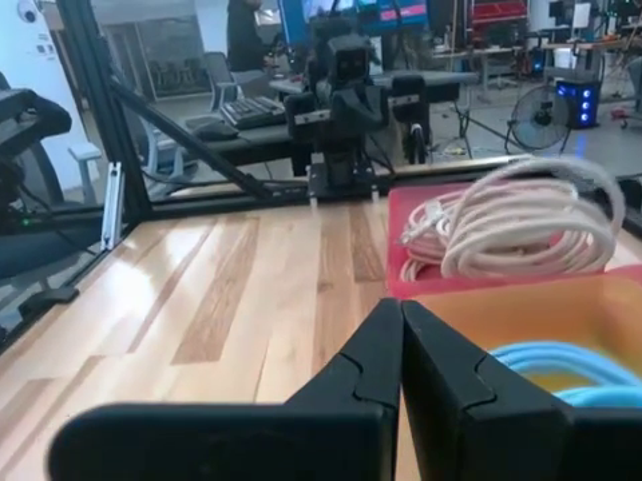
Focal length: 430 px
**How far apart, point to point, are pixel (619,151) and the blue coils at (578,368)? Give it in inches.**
Roughly 173.2 inches.

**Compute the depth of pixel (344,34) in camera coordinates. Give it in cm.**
Roughly 58.6 centimetres.

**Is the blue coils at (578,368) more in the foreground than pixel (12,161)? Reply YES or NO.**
YES.

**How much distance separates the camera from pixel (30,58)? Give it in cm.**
Roughly 404.9 centimetres.

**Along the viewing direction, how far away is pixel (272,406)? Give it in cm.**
Roughly 3.7 centimetres.

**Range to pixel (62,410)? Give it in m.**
Roughly 0.379 metres.

